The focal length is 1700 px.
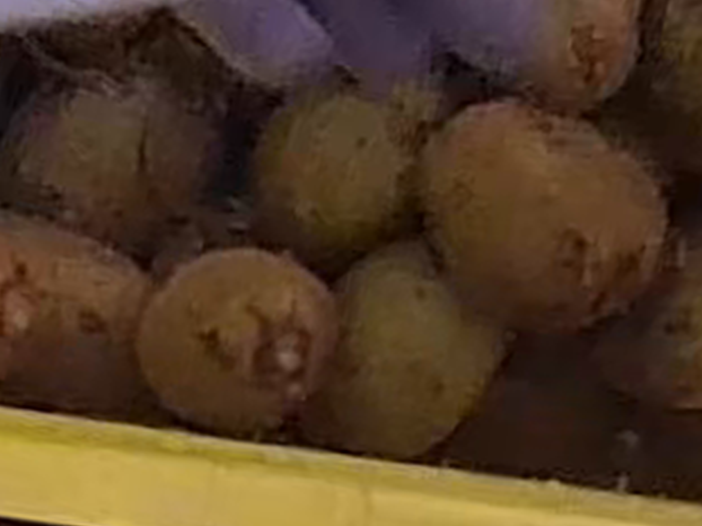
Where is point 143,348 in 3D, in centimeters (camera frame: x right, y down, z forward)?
(-5.6, 2.3, 45.9)

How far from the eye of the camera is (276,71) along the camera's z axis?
0.300m

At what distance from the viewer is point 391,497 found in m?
0.294

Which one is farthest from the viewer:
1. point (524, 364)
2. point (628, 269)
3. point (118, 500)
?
point (524, 364)

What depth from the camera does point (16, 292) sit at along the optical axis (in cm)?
43.1

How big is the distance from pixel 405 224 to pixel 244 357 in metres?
0.068

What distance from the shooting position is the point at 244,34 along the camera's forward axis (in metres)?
0.298

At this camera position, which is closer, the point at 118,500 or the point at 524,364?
the point at 118,500

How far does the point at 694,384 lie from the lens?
0.459 metres

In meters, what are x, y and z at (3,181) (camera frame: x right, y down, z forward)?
(-0.102, -0.024, 0.497)

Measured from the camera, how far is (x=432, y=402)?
449 millimetres

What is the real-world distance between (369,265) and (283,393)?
57 mm

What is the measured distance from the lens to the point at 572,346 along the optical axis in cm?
48.9

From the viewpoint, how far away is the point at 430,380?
0.449 meters

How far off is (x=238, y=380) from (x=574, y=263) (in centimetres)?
8.8

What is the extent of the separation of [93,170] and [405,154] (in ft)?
0.311

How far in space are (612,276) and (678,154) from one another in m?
0.053

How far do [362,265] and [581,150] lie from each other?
0.229ft

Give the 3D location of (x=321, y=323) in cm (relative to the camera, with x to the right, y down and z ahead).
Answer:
(-0.7, 1.5, 43.3)

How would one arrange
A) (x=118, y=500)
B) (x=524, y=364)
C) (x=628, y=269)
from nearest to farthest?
(x=118, y=500) → (x=628, y=269) → (x=524, y=364)

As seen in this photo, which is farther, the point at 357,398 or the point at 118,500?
the point at 357,398

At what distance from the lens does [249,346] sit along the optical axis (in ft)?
1.394
